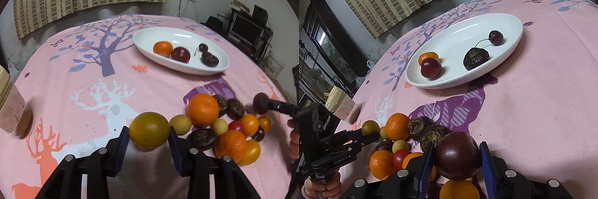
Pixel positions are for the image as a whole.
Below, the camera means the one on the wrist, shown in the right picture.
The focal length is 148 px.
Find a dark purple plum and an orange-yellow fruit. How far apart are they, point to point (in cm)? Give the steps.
Dark purple plum: pixel (457, 156), depth: about 10.3 cm
Orange-yellow fruit: pixel (459, 198), depth: about 9.9 cm
Difference across the image: about 3.6 cm
Depth difference = 10.3 - 9.9 = 0.4 cm
Distance = sqrt(difference across the image^2 + depth difference^2) = sqrt(3.6^2 + 0.4^2) = 3.6 cm
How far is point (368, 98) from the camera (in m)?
0.425
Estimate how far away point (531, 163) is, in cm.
11.5
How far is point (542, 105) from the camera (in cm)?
14.3
